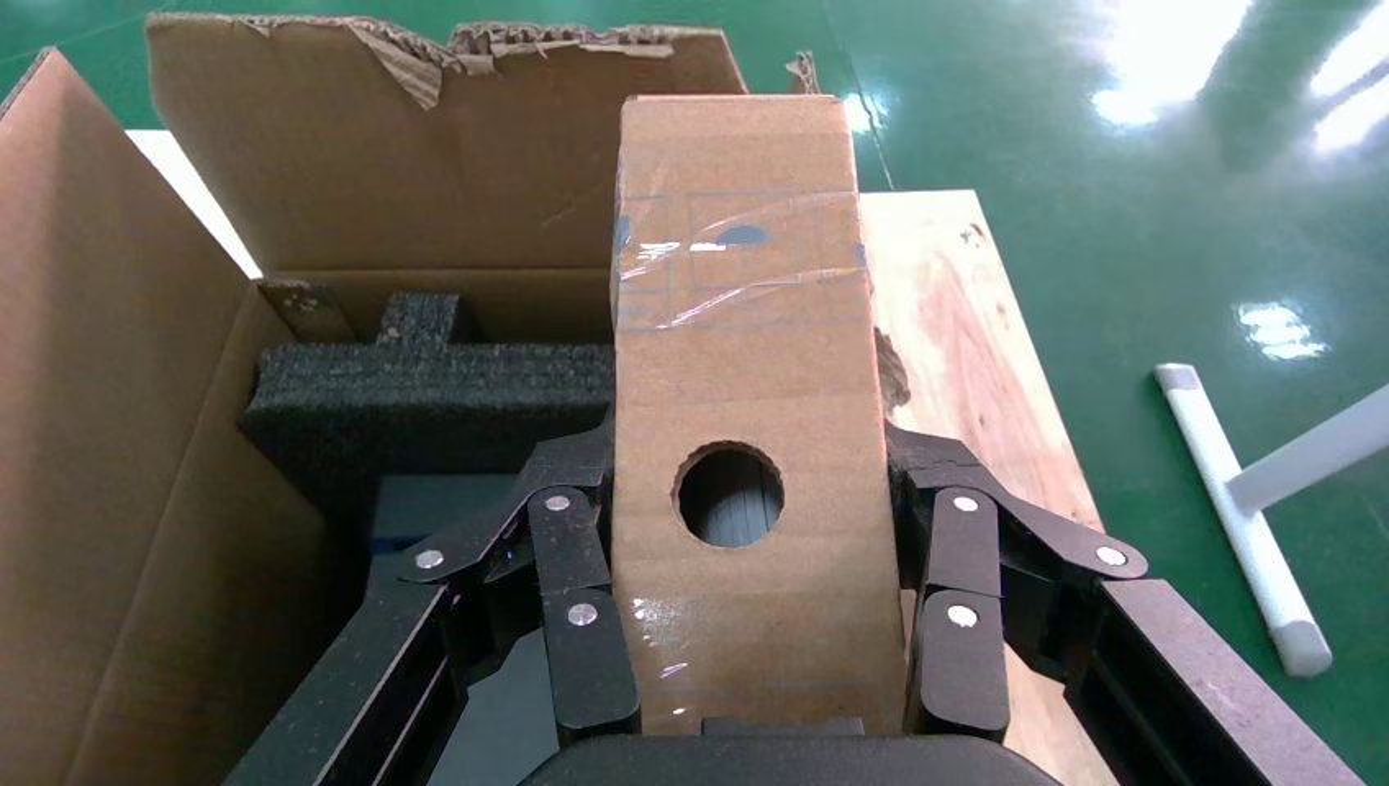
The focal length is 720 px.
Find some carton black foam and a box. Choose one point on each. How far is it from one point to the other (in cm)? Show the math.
Carton black foam: at (426, 402), depth: about 37.7 cm
Box: at (739, 411), depth: about 12.8 cm
Gap in the image plane: about 15.1 cm
Depth gap = 37.7 - 12.8 = 24.9 cm
Total distance = sqrt(gap in the image plane^2 + depth gap^2) = sqrt(15.1^2 + 24.9^2) = 29.1 cm
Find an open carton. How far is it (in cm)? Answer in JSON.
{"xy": [146, 411], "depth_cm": 31.7}
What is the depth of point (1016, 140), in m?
1.818
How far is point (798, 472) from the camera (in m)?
0.126
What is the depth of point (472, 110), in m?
0.330
